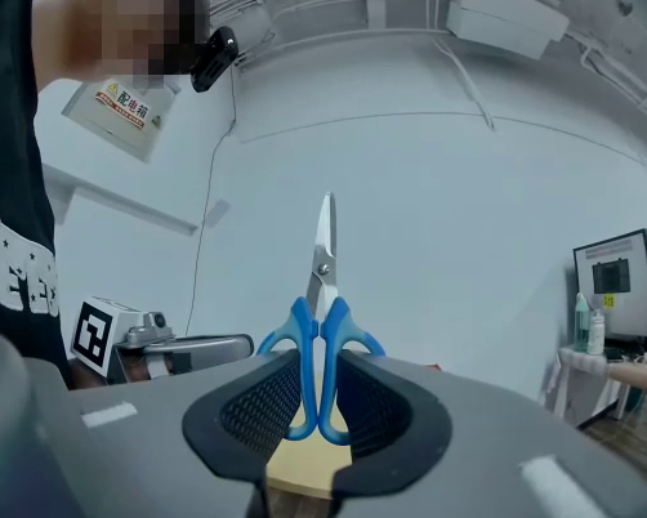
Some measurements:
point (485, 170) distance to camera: 840 millimetres
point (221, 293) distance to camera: 1024 millimetres
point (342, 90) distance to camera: 1099 millimetres
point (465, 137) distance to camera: 890 millimetres
